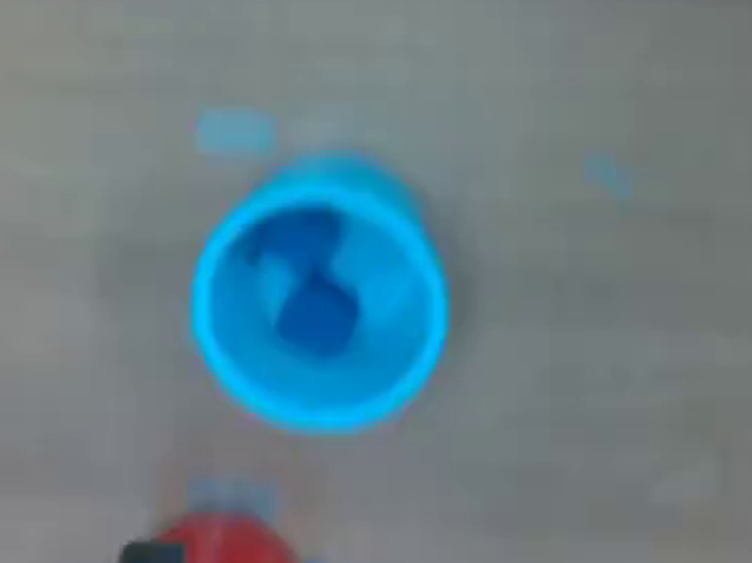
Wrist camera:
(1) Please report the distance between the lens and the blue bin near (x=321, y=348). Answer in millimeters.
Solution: About 536 millimeters
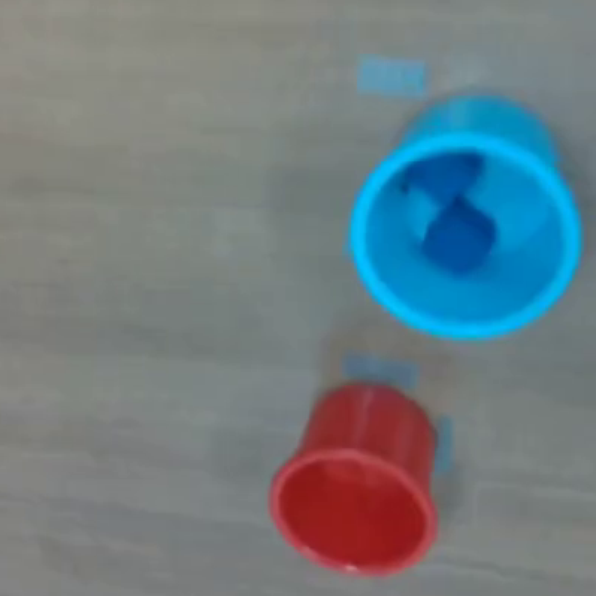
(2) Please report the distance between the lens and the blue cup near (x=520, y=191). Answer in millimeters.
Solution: About 454 millimeters
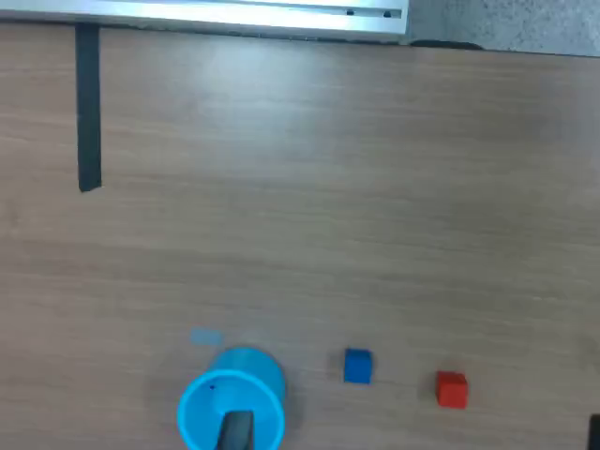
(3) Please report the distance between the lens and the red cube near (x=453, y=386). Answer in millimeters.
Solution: About 552 millimeters
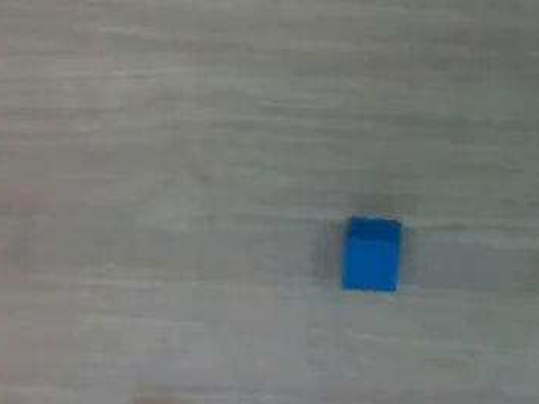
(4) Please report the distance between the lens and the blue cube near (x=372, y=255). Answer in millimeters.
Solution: About 419 millimeters
